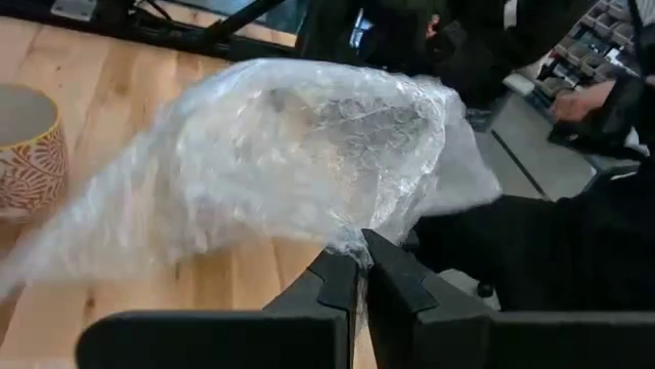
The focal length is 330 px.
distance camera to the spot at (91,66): 46.9cm
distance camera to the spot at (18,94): 28.3cm
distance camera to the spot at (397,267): 7.6cm
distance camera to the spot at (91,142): 38.0cm
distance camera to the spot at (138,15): 55.5cm
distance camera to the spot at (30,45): 45.8cm
